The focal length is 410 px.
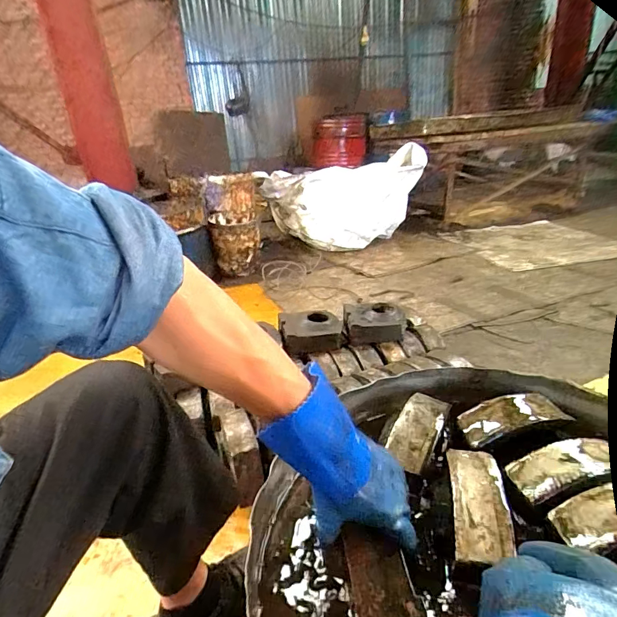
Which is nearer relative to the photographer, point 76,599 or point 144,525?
point 144,525

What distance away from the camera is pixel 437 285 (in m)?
2.265

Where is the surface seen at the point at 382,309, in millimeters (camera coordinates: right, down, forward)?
(245, 5, 1349)

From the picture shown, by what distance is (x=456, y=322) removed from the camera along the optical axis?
1838 millimetres

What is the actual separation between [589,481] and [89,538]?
1.878 feet

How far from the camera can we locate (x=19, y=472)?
43.3 cm

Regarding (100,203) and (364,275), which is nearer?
(100,203)

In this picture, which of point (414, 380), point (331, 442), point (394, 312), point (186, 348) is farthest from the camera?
point (394, 312)

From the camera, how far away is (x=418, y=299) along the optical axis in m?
2.114

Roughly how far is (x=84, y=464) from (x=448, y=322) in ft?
5.408

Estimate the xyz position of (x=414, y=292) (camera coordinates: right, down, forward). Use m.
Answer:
(0.582, -0.086, 2.240)

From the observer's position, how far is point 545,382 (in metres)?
0.650

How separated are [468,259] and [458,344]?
3.826ft

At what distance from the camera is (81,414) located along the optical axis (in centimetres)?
46.4

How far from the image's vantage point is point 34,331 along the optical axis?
24.7cm

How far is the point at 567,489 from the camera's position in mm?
477

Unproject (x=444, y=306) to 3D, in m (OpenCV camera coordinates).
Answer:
(0.667, -0.010, 2.003)

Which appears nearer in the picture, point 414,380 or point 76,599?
point 414,380

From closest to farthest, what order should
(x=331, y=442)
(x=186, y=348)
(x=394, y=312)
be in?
(x=186, y=348)
(x=331, y=442)
(x=394, y=312)

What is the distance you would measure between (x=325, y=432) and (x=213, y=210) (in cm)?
260.3

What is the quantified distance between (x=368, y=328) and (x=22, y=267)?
44.57 inches

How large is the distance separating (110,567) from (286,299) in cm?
147.8

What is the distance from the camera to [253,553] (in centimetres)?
49.2
